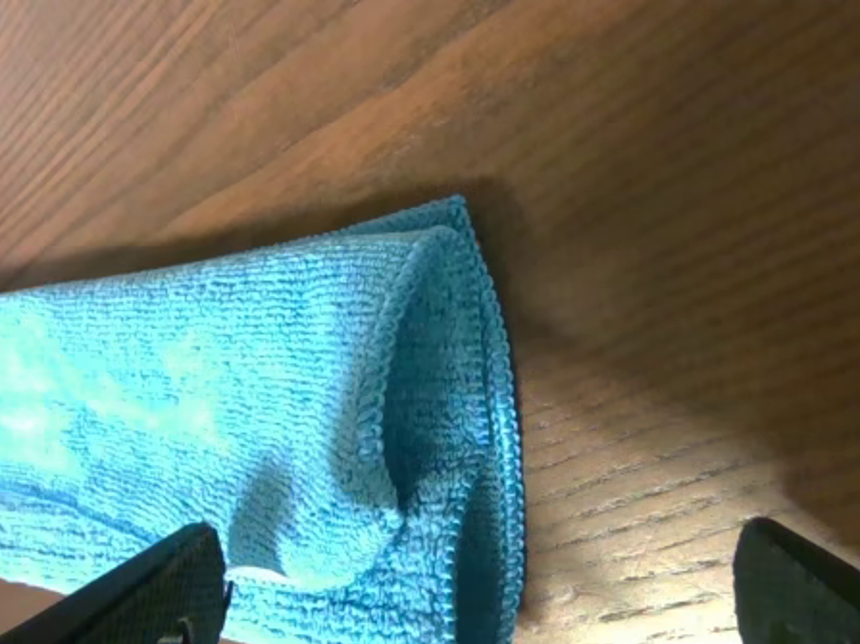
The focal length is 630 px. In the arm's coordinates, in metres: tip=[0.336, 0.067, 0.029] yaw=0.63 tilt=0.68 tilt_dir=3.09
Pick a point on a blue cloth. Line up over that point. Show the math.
Blue cloth: pixel (258, 393)
Where the gripper would land: (574, 507)
Offset right in the picture ≈ -0.075 m
Offset up in the picture ≈ 0.021 m
Picture right, in the arm's axes = (cos(yaw), sin(yaw)) = (cos(0.63), sin(0.63)) = (0.808, 0.589)
Picture up, in the arm's axes = (-sin(yaw), cos(yaw)) = (-0.589, 0.808)
Move = offset right · picture right + offset up · picture up = -0.075 · (0.808, 0.589) + 0.021 · (-0.589, 0.808) = (-0.073, -0.027) m
Target = tip + move = (0.336, 0.067) + (-0.073, -0.027) = (0.263, 0.040) m
Length of the move = √((-0.073)² + (-0.027)²) = 0.078 m
Lined up to begin with (within 0.02 m)? 0.078 ≥ 0.02, so no
